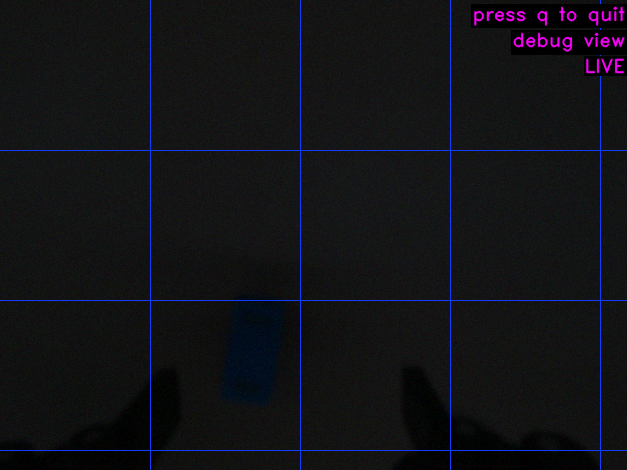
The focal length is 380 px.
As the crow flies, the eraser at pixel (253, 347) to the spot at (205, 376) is 81 mm.
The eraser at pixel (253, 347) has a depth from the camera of 395 mm.
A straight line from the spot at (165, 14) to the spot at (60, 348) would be 395 mm long.
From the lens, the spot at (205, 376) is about 428 mm away.
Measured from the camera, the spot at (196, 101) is 418 mm away.
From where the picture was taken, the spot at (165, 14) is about 416 mm away.
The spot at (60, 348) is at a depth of 431 mm.
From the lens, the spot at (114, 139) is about 421 mm away.
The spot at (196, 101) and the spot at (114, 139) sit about 102 mm from each other.
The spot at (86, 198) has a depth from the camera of 424 mm.
